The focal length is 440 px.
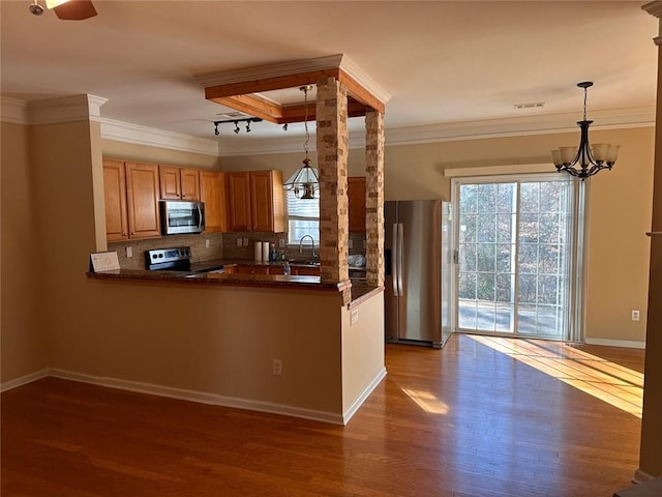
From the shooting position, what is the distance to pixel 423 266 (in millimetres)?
5051

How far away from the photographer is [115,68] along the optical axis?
3.10m

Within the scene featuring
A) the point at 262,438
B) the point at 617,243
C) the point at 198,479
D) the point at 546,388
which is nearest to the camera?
the point at 198,479

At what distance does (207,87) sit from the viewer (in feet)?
11.1

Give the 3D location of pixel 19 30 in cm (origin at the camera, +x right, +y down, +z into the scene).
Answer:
(-172, -120, 244)

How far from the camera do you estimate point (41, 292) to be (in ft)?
13.7

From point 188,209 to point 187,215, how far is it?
81 mm

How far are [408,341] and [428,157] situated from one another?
7.38ft

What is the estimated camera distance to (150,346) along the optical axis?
381cm

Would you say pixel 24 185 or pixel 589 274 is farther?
pixel 589 274

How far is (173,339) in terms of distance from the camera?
146 inches

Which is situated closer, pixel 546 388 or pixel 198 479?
pixel 198 479

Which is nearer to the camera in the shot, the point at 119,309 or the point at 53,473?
the point at 53,473

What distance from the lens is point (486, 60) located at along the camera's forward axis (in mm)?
3068

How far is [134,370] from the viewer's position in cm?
388

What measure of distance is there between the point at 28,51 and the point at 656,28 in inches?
148

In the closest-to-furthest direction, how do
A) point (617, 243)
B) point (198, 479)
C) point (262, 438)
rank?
1. point (198, 479)
2. point (262, 438)
3. point (617, 243)

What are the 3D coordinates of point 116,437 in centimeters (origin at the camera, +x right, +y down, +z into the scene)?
(-149, 131, 307)

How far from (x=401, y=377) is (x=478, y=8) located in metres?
3.05

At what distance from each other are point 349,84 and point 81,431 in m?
3.14

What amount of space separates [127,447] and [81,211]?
2.14 meters

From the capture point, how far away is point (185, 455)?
283 centimetres

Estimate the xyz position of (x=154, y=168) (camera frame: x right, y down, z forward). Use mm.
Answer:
(-2008, -913, 5031)
